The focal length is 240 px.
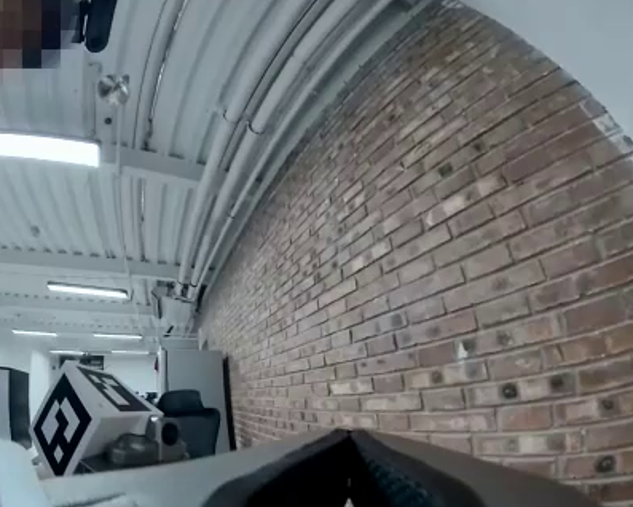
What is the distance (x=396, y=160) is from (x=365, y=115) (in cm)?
35.4

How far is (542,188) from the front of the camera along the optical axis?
15.45 inches

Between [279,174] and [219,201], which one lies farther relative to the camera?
[219,201]

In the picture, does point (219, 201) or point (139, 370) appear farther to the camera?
point (139, 370)

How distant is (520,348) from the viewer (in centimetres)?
35.3

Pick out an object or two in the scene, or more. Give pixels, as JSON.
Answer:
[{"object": "white ribbed ceiling", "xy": [158, 96]}, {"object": "lit strip light", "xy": [29, 147]}]

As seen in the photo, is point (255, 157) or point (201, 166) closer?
point (255, 157)

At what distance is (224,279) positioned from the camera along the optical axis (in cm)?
255.3

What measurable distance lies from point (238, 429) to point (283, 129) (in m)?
2.24

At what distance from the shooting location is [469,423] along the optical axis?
383mm

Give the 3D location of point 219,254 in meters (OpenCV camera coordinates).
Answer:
(-1.073, -0.017, 2.659)

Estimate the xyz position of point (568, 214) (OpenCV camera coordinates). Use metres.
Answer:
(0.487, -0.112, 0.338)

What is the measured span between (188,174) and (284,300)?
1.41 metres

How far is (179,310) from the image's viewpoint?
148.66 inches

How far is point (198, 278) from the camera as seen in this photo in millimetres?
2858

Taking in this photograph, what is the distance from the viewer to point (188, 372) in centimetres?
179.6

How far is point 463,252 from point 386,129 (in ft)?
1.91

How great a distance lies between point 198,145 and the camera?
1.85 metres
